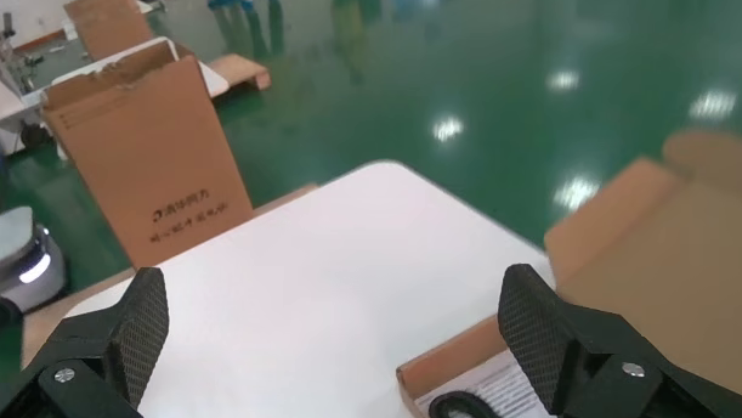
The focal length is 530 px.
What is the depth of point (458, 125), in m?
2.392
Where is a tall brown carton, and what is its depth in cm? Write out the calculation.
Pixel: (152, 150)
Edges: (85, 183), (217, 119)
Apparent size = sqrt((217 - 85)**2 + (183 - 119)**2) = 147 px
True size ~ 42.1 cm
Distance = focal length * true size / apparent size = 530 * 42.1 / 147 = 151.8 cm
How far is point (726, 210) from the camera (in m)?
0.477
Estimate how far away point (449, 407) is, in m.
0.490
